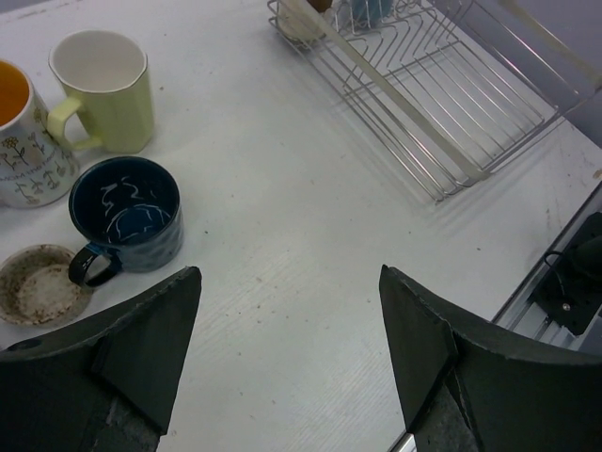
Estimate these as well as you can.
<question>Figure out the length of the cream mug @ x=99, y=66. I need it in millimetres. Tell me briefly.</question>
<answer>Maybe 110 millimetres.</answer>
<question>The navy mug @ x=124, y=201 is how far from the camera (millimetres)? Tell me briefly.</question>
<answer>365 millimetres.</answer>
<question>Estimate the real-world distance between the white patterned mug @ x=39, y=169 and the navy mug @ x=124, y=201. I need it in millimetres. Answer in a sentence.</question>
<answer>The distance is about 77 millimetres.</answer>
